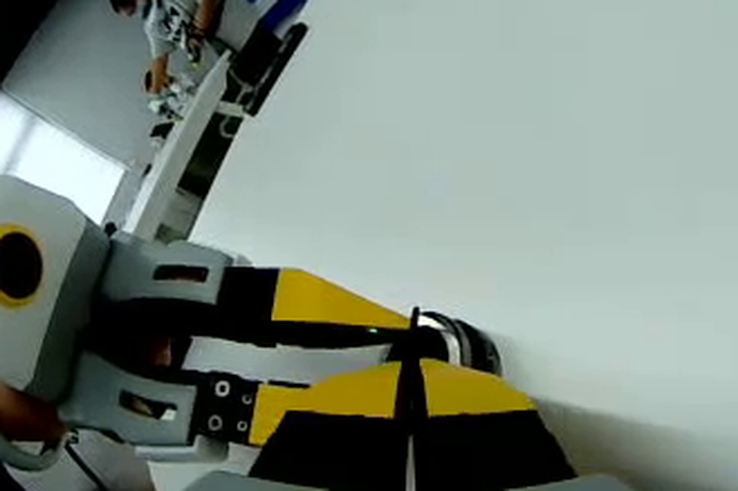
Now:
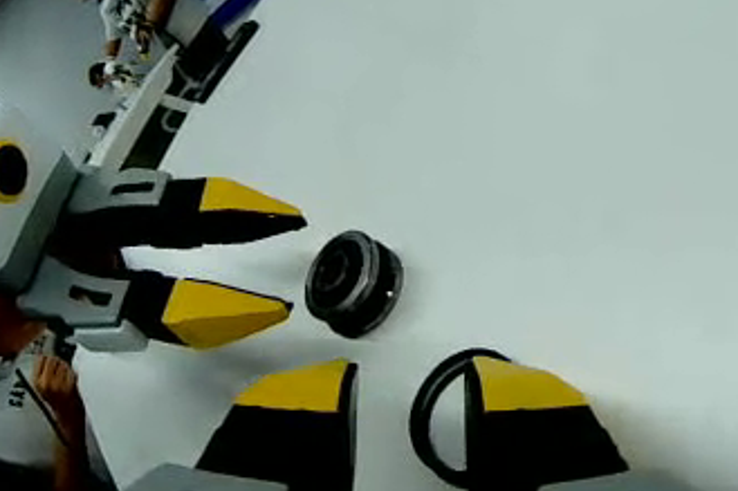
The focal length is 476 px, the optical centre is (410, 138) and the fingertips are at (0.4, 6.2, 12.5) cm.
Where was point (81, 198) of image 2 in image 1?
[117, 280]
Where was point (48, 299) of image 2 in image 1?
[94, 409]
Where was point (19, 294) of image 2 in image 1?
[56, 405]
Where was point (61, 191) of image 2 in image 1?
[89, 275]
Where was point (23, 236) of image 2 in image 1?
[47, 345]
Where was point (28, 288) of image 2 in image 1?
[66, 396]
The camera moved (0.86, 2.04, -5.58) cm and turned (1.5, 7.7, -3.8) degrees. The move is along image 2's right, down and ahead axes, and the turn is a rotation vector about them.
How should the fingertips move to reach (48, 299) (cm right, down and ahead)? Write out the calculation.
Match in image 1: (94, 409)
Lens distortion: too large to triangulate
Depth by eye ≈ 15.5 cm
Right of the camera ≈ -15.9 cm
Down from the camera ≈ 7.1 cm
Offset = (right, down, depth) - fingertips = (-15.9, 7.1, 15.5) - (0.4, 6.2, 12.5) = (-16.3, 0.9, 3.0) cm
Between the fingers? no
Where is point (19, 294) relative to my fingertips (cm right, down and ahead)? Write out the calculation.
Match in image 1: (56, 405)
Lens distortion: too large to triangulate
Depth by eye ≈ 15.3 cm
Right of the camera ≈ -17.9 cm
Down from the camera ≈ 7.1 cm
Offset = (right, down, depth) - fingertips = (-17.9, 7.1, 15.3) - (0.4, 6.2, 12.5) = (-18.3, 0.9, 2.8) cm
Between the fingers? no
